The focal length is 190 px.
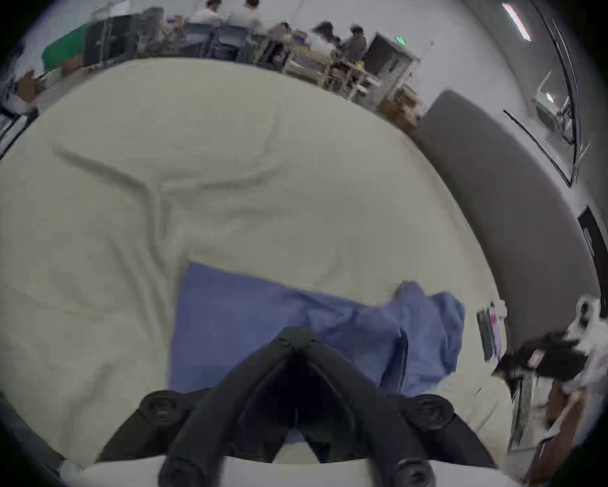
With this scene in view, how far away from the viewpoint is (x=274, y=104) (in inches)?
18.62

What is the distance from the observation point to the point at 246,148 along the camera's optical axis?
0.309 m

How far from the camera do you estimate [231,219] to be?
0.739 ft

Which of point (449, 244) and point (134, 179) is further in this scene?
point (449, 244)

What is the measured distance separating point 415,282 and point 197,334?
329mm

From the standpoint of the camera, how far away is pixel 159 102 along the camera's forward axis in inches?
11.92

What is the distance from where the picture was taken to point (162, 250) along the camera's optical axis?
169mm

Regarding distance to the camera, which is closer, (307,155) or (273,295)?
(273,295)

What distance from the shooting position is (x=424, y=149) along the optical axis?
3.298ft

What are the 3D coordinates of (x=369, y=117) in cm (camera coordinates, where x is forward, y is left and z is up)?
(86.9, -35.7, 67.5)

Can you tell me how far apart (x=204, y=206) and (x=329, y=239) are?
0.174 metres

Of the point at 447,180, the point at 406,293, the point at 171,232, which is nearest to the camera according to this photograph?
the point at 171,232

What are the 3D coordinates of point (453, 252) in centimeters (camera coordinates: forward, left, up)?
(45.4, -42.9, -2.3)

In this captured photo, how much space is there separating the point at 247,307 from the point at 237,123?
1.209 ft

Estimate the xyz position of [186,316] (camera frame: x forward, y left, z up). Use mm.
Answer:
(151, 109, -67)

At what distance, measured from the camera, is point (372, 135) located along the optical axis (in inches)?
25.86

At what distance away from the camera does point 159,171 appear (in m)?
0.215

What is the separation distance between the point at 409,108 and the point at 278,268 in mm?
6207

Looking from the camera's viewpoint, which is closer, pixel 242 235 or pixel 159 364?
pixel 159 364

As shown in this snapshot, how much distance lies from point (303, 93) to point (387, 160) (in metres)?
0.475

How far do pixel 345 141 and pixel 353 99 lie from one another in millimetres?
4630

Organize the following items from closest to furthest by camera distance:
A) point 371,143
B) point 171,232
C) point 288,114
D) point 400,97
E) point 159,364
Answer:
point 159,364 → point 171,232 → point 288,114 → point 371,143 → point 400,97

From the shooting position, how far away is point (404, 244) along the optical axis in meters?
0.350
